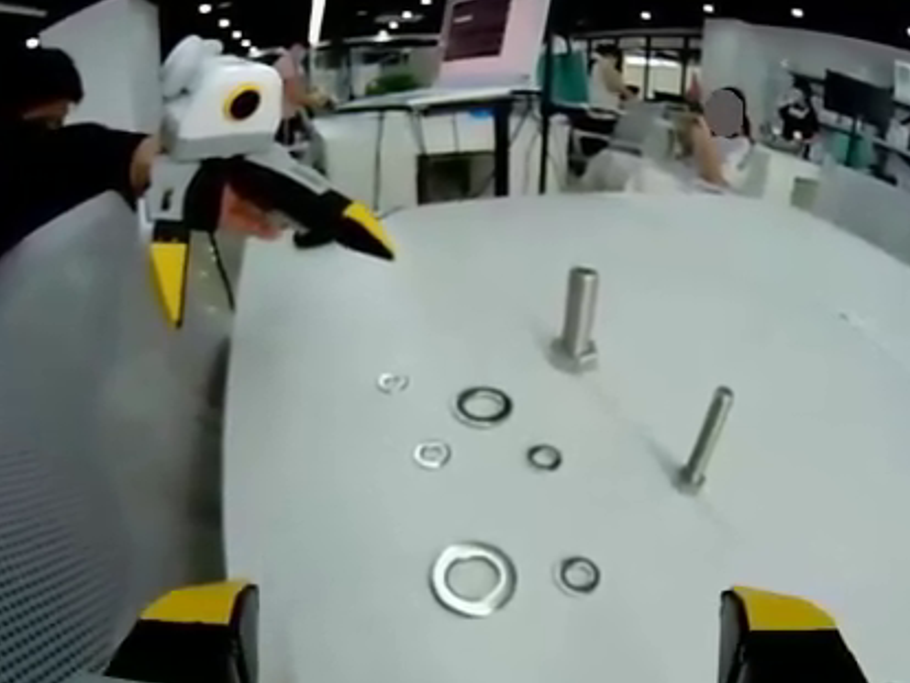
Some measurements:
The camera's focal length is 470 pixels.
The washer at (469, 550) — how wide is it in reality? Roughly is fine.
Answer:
Approx. 0.03 metres.
